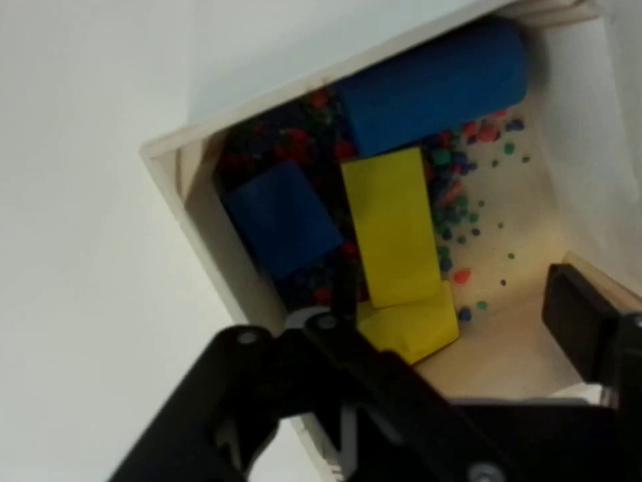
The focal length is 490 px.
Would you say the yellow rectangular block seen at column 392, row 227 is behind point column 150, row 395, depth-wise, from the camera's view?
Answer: no
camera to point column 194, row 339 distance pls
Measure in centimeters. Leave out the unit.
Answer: 21.4
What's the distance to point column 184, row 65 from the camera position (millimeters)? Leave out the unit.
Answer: 181
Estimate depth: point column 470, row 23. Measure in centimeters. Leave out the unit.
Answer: 16.1
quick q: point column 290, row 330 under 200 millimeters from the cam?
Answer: yes
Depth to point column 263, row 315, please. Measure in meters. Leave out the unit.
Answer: 0.171
